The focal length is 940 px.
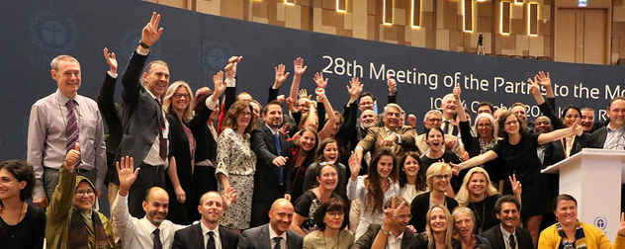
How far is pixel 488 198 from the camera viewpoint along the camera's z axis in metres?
6.24

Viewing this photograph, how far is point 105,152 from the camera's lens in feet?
17.0

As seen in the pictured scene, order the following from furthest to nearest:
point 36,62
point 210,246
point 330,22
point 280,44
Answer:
point 330,22 → point 280,44 → point 36,62 → point 210,246

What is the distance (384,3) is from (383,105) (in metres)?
2.71

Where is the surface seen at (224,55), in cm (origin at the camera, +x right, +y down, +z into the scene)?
(-77, -60, 829)

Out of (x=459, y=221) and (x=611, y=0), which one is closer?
(x=459, y=221)

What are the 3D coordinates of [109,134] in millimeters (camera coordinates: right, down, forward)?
(-1202, 61, 5578)

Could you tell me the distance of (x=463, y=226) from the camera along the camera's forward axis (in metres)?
5.72

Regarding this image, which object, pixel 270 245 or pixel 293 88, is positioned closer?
pixel 270 245

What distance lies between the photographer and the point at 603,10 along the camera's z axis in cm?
1239

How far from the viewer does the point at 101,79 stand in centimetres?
742

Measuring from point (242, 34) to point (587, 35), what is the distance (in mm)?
5782

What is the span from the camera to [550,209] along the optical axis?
6.45 m

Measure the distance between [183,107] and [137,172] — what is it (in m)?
0.68

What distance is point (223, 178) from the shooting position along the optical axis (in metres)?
5.84

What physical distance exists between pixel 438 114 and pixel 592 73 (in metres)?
3.95

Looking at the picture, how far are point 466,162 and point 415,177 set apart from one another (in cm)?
53

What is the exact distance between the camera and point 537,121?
756cm

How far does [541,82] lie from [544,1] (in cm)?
494

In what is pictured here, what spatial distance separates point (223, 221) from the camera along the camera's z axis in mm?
5887

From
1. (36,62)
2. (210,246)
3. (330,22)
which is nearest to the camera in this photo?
(210,246)

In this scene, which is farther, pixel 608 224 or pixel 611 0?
pixel 611 0

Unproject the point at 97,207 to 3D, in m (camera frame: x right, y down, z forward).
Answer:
(-1.18, 0.46, 5.17)
